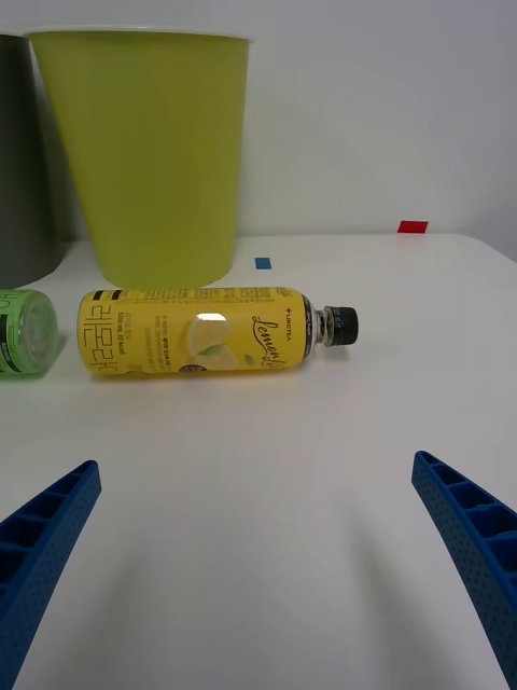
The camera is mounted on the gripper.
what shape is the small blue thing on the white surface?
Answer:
it looks like a small square or rectangle.
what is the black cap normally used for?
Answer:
sealing the bottle
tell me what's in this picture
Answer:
a yellow drink bottle with a black cap lies on a white table in front of a yellow-green bin and a dark gray one, with part of a green bottle at the left and blue gripper fingers at the edges.
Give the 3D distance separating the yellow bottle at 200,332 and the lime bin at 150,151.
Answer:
18.5 cm
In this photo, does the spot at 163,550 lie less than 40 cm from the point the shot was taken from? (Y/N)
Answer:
Y
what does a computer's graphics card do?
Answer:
it handles the work of drawing images and video for the screen.
